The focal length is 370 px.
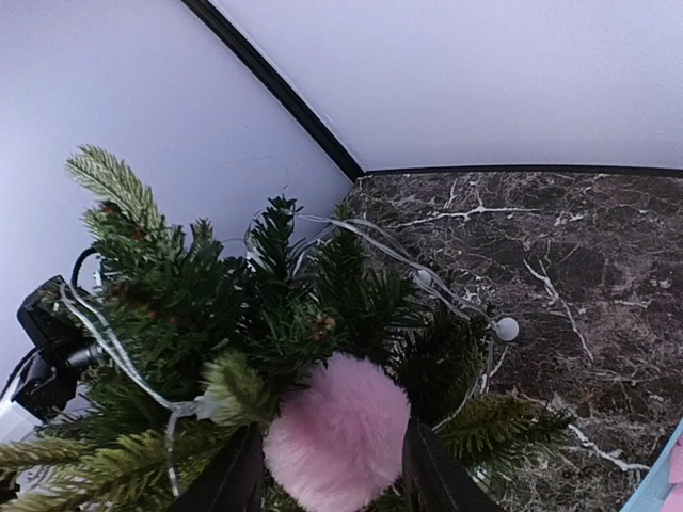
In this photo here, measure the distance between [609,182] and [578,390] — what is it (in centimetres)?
29.6

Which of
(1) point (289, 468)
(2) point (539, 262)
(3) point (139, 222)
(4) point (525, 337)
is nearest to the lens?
(1) point (289, 468)

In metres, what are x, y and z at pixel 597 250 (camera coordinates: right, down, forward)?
(0.331, -0.008, 0.374)

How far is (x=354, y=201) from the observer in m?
0.796

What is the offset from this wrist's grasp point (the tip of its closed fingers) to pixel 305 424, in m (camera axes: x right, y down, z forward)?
(-0.009, 0.002, 0.017)

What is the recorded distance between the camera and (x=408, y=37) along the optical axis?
47.7 cm

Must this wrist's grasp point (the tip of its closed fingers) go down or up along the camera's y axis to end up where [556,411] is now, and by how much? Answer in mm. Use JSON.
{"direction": "down", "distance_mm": 109}

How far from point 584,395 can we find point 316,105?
721mm

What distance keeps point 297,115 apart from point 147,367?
75.0cm

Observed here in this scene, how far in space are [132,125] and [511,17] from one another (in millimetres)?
635

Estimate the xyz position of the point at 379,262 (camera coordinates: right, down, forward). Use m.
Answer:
(0.081, 0.010, 0.623)

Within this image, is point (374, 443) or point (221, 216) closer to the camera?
point (374, 443)

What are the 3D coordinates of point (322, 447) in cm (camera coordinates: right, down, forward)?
(-0.3, 6.2, 10.7)

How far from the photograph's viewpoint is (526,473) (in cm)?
28.9

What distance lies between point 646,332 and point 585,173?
10.29 inches

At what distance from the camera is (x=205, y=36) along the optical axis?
0.628 metres

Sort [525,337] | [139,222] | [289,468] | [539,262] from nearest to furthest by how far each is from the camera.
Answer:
[289,468] < [139,222] < [525,337] < [539,262]

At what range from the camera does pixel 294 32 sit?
58.4 cm

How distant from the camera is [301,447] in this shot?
10.7 centimetres

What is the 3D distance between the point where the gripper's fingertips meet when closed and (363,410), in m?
0.025

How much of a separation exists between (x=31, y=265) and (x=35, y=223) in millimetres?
73

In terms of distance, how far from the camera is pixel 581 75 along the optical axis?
0.357m

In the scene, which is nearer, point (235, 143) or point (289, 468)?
point (289, 468)

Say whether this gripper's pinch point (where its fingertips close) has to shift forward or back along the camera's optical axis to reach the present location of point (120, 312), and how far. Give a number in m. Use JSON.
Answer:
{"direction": "forward", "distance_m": 0.028}

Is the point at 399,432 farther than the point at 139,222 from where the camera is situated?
No

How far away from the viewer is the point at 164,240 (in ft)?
0.508

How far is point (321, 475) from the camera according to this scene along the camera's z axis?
0.104 m
